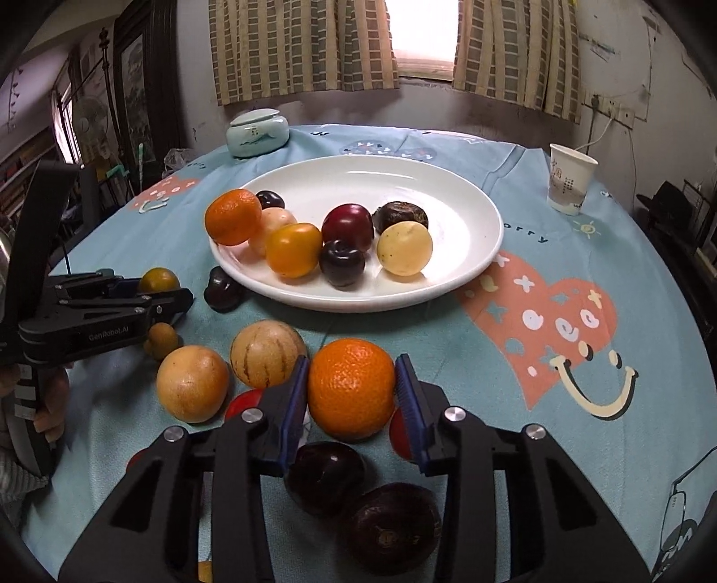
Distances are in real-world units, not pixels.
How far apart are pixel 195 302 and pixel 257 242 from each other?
0.235 ft

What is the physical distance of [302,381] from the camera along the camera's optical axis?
10.3cm

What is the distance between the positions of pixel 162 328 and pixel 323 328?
4.46 inches

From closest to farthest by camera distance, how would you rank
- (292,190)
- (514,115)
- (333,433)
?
(333,433), (292,190), (514,115)

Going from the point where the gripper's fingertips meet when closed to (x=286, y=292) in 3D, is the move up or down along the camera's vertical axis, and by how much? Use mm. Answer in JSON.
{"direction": "up", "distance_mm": 37}

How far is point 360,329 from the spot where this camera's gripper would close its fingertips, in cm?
4.3

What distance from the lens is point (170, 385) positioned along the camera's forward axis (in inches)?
4.44

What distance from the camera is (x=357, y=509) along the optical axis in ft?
0.28

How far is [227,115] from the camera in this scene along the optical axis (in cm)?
111.3

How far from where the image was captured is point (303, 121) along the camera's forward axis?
1.05 m

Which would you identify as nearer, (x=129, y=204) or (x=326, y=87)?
(x=129, y=204)

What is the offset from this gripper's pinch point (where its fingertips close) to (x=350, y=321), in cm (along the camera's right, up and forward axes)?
(-0.4, 1.8, 4.6)

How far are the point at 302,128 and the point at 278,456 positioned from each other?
0.71m

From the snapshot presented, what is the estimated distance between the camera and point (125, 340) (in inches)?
4.45

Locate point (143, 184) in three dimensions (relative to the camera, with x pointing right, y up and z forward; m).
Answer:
(-1.345, 0.689, 1.269)

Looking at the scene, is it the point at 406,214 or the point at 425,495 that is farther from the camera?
the point at 406,214

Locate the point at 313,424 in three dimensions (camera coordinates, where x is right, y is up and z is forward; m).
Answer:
(-0.022, -0.068, 0.129)

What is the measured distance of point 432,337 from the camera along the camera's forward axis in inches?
6.44

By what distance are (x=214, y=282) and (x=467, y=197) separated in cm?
24.4

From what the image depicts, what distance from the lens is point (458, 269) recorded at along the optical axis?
0.19m

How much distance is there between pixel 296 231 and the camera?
0.18 meters

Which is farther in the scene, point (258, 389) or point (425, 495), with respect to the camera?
point (258, 389)

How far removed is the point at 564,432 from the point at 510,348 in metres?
0.07

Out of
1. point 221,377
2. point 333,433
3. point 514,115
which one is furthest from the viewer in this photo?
point 514,115

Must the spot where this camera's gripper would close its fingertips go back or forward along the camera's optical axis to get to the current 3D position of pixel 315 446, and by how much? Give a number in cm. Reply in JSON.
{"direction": "back", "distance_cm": 2.7}

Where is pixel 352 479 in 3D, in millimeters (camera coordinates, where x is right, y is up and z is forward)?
(-1, -74, 92)

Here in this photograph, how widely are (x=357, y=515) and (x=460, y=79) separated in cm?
103.2
